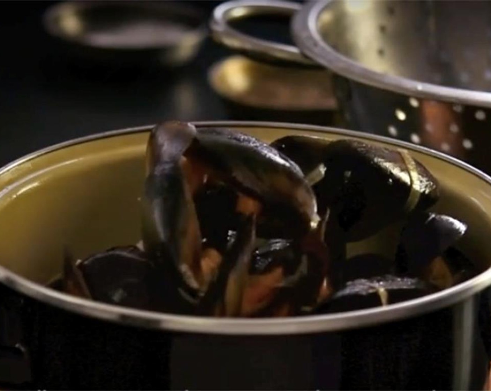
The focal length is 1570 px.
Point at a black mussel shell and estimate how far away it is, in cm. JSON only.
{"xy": [171, 205], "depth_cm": 60.0}
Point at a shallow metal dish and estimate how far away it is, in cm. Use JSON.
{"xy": [273, 91], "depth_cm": 118.7}
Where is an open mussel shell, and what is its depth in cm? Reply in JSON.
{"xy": [363, 182], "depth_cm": 64.9}
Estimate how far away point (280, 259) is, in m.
0.617
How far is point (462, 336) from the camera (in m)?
0.582
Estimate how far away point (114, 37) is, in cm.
135.4
